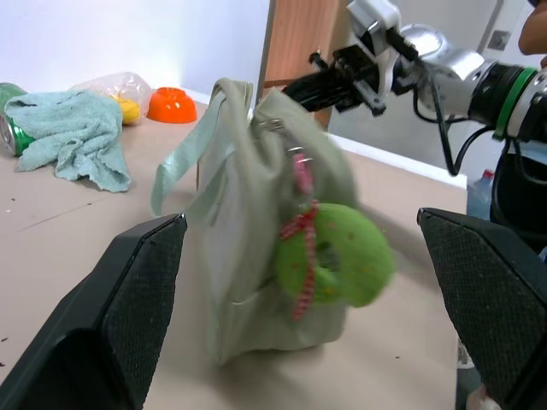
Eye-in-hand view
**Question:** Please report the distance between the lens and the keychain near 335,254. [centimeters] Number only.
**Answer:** 17

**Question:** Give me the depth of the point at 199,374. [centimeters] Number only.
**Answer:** 22

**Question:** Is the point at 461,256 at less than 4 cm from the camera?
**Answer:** No

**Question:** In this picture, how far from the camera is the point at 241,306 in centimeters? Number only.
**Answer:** 19

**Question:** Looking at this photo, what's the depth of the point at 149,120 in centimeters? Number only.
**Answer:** 66

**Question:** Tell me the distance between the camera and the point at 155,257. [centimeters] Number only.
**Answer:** 8

